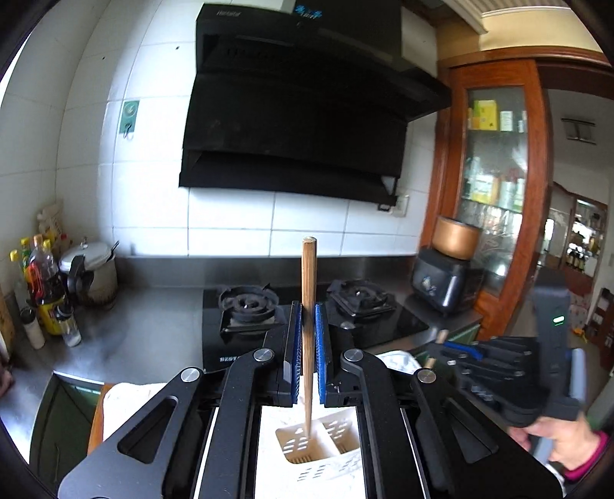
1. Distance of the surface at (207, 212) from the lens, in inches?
32.6
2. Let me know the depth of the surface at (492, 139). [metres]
0.839
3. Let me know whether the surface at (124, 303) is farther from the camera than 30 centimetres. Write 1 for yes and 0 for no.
1
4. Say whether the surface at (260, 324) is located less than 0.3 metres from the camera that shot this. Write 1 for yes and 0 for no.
0
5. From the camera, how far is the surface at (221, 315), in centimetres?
63.6
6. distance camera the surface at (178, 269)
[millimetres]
816
